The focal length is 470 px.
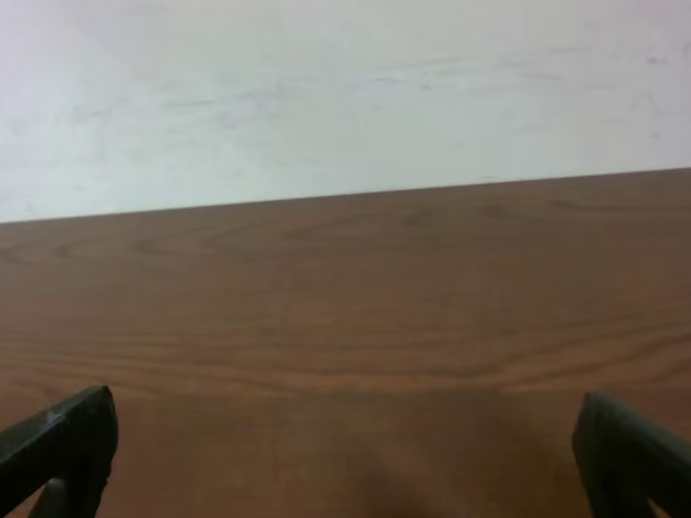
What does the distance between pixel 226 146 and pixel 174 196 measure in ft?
0.37

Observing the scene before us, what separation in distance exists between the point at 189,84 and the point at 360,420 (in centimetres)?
46.5

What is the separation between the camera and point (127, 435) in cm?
31.5

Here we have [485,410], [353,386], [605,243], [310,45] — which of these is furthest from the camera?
[310,45]

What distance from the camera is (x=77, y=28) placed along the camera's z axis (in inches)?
21.83

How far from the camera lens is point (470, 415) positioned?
0.29 m

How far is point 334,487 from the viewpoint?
264 millimetres

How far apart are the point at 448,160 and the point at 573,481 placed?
1.335 ft

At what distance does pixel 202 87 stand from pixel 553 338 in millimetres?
483

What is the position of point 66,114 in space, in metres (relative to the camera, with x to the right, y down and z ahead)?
(-0.366, -0.190, 0.609)

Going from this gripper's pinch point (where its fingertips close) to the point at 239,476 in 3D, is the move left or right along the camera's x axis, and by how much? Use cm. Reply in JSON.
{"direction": "left", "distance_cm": 6.3}

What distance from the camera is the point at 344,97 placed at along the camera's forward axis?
1.822ft

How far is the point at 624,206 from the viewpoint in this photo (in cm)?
49.5

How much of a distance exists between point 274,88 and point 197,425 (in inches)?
15.82

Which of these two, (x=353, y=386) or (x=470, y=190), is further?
(x=470, y=190)

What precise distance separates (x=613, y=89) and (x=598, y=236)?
0.610 feet

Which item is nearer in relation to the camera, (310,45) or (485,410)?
(485,410)

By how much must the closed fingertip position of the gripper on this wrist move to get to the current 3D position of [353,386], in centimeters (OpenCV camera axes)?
(0.6, 5.5, 23.2)

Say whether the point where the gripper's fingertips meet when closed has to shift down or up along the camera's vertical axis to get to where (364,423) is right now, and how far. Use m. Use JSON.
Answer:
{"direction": "down", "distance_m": 0.071}

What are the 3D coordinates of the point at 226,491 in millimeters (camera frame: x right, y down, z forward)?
(-69, 135, 270)

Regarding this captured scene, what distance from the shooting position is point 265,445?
0.29 metres

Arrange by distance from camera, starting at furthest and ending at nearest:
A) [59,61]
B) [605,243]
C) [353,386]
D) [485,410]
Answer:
1. [59,61]
2. [605,243]
3. [353,386]
4. [485,410]

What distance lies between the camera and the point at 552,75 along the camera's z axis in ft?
1.69

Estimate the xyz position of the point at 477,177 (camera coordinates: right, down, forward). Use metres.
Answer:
(0.165, -0.102, 0.583)

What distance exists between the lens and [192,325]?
41.1cm

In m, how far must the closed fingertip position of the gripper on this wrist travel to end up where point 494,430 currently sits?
0.22

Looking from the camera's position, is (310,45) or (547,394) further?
(310,45)
